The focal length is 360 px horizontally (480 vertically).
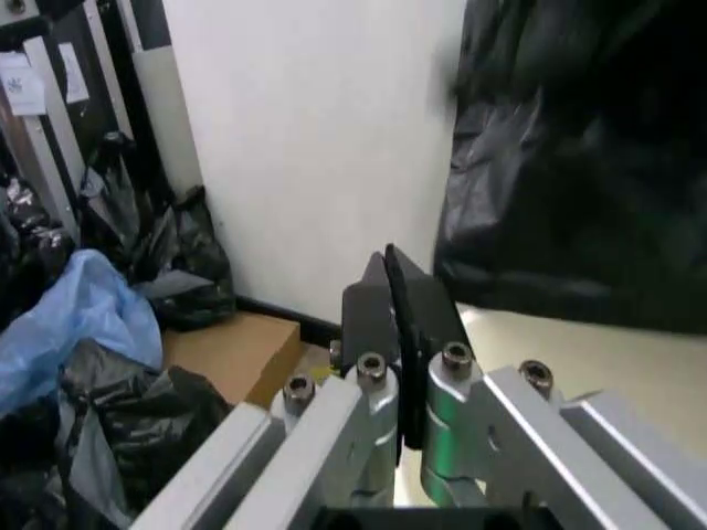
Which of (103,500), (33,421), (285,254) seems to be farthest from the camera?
(285,254)

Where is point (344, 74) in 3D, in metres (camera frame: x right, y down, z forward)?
(-0.010, -0.221, 0.548)

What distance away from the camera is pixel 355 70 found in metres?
0.538

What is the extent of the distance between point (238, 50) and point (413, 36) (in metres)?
0.337

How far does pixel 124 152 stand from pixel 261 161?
0.503 metres

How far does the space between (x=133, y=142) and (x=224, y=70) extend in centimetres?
47.1

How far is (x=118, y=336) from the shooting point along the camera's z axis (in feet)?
1.940

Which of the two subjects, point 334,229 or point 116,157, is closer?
point 334,229

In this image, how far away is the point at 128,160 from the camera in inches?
38.12

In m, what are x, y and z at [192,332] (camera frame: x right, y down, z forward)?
(-0.325, 0.103, 0.735)

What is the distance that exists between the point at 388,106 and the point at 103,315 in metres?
0.534

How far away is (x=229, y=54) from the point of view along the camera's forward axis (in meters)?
0.656

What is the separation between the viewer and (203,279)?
2.416ft

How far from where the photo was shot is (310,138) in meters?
0.621

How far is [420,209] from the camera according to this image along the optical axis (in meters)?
0.556

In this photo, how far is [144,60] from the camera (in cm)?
104.2

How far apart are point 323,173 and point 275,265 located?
22.4cm

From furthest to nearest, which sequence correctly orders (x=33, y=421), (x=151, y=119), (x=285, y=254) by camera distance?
(x=151, y=119) → (x=285, y=254) → (x=33, y=421)

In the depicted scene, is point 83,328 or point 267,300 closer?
point 83,328

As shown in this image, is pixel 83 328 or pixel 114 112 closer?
pixel 83 328

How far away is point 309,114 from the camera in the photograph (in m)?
0.606

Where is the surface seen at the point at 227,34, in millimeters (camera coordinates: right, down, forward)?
(-223, -314, 644)

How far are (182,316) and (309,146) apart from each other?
0.374m
